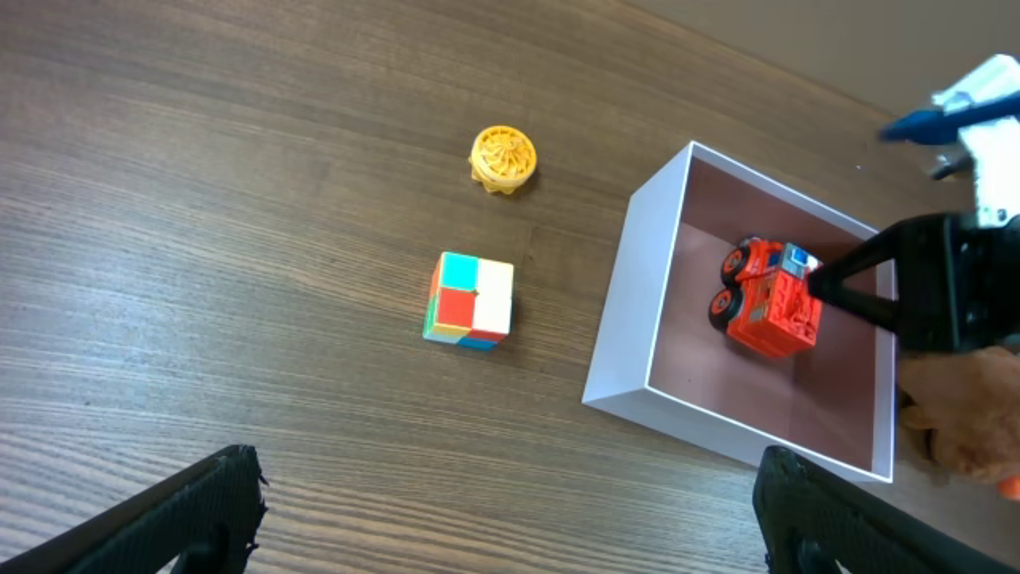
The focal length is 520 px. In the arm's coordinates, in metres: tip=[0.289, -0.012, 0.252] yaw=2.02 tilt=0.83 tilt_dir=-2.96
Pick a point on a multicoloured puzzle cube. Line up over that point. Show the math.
Multicoloured puzzle cube: at (472, 281)
Spot straight below the gripper: (394, 466)
Gap right in the image: about 0.037 m
Gap up in the image: about 0.115 m
Image right, in the arm's axes = (cos(yaw), sin(yaw)) = (cos(2.02), sin(2.02)) = (-0.434, 0.901)
Image up, in the arm's axes = (-sin(yaw), cos(yaw)) = (-0.901, -0.434)
Move = gap right * image right + gap up * image up = 0.037 * (-0.434, 0.901) + 0.115 * (-0.901, -0.434) = (-0.120, -0.017) m
New position = tip + move = (0.289, -0.012) + (-0.120, -0.017) = (0.169, -0.029) m
Distance to move = sqrt((-0.120)^2 + (-0.017)^2) = 0.121 m
Already lined up (within 0.02 m)? 0.121 >= 0.02, so no
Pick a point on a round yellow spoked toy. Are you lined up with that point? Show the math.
Round yellow spoked toy: at (504, 157)
Spot straight below the gripper: (394, 466)
Gap right in the image: about 0.063 m
Gap up in the image: about 0.230 m
Image right, in the arm's axes = (cos(yaw), sin(yaw)) = (cos(2.02), sin(2.02)) = (-0.434, 0.901)
Image up, in the arm's axes = (-sin(yaw), cos(yaw)) = (-0.901, -0.434)
Move = gap right * image right + gap up * image up = 0.063 * (-0.434, 0.901) + 0.230 * (-0.901, -0.434) = (-0.235, -0.043) m
New position = tip + move = (0.289, -0.012) + (-0.235, -0.043) = (0.054, -0.055) m
Distance to move = sqrt((-0.235)^2 + (-0.043)^2) = 0.239 m
Lined up (within 0.02 m)? 0.239 >= 0.02, so no
